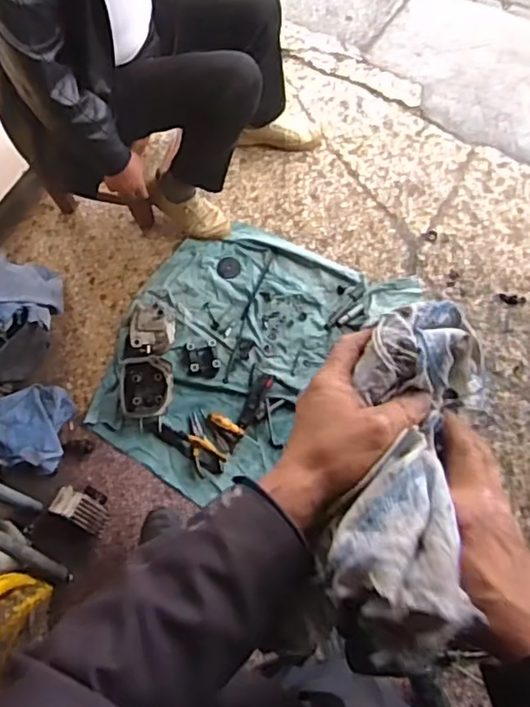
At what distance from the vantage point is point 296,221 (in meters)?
1.697

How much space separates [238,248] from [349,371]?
124.6 centimetres

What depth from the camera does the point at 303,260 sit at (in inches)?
64.89

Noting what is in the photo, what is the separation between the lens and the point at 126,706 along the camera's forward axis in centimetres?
33.0

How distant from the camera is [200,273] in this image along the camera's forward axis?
1.616 metres

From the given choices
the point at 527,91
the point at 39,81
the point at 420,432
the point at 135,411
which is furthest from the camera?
the point at 527,91

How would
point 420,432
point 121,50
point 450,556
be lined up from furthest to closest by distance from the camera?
point 121,50
point 420,432
point 450,556

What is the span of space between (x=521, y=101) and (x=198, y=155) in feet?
3.599

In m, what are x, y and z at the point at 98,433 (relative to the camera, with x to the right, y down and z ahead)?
(-0.413, 0.195, 1.458)

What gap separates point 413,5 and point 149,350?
1571 mm

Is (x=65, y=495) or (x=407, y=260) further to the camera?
(x=407, y=260)

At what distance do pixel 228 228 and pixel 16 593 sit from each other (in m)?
1.032

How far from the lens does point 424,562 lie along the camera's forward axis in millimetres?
361

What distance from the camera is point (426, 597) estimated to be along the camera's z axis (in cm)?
34.4

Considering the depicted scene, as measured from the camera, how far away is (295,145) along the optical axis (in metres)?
1.741

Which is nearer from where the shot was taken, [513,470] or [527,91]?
[513,470]

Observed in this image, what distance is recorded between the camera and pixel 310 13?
201.9cm

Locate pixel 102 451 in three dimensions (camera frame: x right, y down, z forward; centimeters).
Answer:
(-40.2, 23.9, 145.8)

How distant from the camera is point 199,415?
1483 millimetres

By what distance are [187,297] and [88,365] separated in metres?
0.315

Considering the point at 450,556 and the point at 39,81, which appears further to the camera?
the point at 39,81

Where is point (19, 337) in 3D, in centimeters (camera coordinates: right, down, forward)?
(-59.1, -4.0, 138.8)

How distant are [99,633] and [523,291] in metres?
1.554
